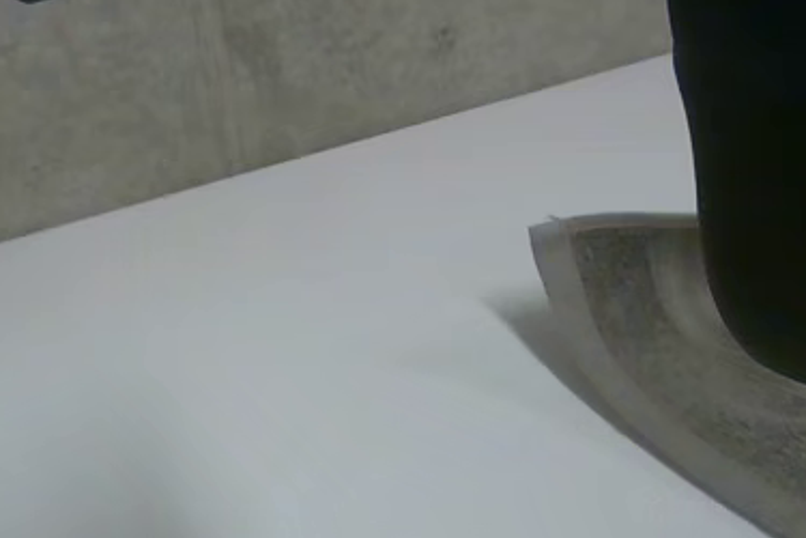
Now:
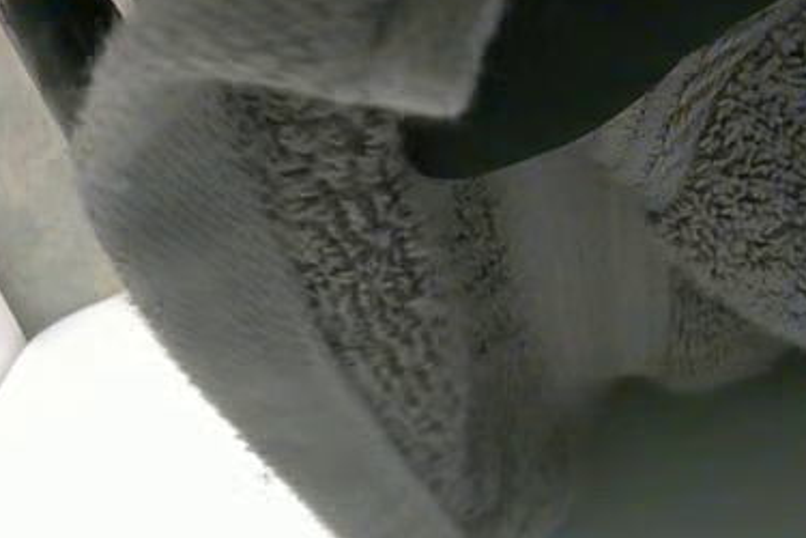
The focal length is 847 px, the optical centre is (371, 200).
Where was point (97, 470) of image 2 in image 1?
out of view
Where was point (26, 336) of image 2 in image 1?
out of view
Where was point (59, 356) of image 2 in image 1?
out of view
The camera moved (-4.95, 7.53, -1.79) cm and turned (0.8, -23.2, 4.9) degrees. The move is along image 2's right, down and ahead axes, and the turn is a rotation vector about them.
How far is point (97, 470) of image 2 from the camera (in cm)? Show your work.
In image 1: out of view, so can't triangulate
Estimated depth ≈ 46.9 cm
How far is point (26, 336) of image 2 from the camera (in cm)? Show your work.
In image 1: out of view, so can't triangulate
Estimated depth ≈ 72.7 cm
